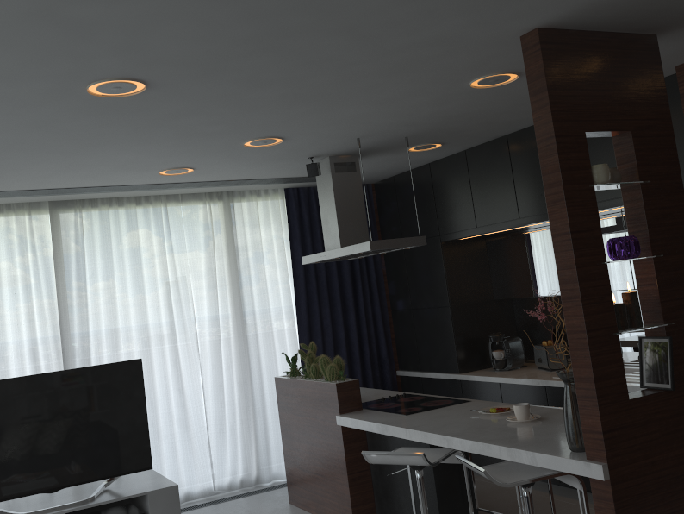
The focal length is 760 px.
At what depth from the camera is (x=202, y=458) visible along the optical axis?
6.40 meters

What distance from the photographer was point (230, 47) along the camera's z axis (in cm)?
292

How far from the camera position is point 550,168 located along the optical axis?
320 cm

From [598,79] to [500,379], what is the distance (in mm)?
3121

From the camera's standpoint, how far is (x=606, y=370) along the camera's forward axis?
124 inches

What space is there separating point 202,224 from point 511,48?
3.80 meters

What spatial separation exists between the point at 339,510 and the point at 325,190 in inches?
88.5

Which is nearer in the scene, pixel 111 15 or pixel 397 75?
pixel 111 15

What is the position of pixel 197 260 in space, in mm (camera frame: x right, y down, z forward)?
(-1246, 25, 6530)

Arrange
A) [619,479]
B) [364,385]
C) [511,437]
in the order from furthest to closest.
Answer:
[364,385], [511,437], [619,479]

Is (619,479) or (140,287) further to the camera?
(140,287)

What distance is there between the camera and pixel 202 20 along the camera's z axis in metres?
2.59

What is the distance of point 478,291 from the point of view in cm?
662

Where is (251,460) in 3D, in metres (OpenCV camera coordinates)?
(-0.77, 1.73, 6.57)

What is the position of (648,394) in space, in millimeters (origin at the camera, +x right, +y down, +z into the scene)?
(1272, 568, 3264)

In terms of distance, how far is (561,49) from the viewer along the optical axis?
3236mm

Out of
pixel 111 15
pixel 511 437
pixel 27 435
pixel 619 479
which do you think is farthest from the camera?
pixel 27 435

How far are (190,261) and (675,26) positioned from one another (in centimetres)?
429

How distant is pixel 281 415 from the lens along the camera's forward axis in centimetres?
594

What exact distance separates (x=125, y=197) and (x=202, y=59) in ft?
11.6

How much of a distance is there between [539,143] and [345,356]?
410 cm

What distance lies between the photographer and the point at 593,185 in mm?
3208

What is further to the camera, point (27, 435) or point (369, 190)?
point (369, 190)
